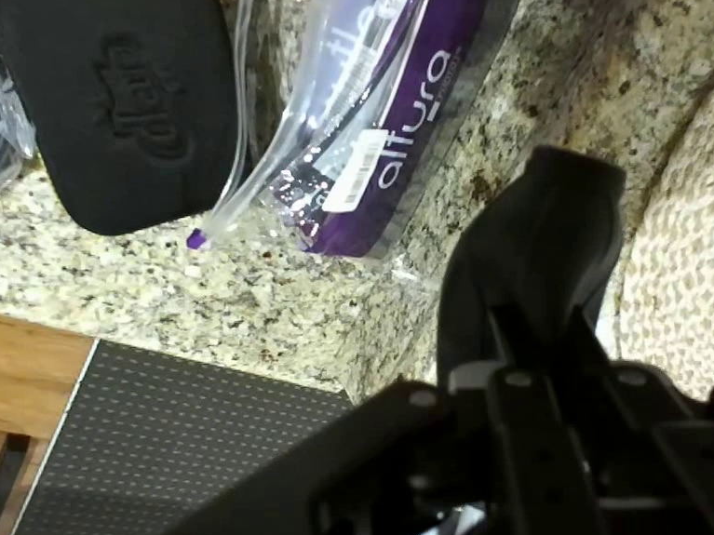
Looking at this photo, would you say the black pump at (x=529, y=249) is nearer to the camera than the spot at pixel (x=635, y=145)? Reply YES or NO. YES.
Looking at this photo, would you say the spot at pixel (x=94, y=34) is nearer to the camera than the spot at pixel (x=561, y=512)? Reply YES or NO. NO.
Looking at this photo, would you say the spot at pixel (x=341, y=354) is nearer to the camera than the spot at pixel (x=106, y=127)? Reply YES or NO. NO.
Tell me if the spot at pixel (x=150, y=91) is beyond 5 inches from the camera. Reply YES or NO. YES.
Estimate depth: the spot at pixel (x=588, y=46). Somewhere near 13.9 inches.
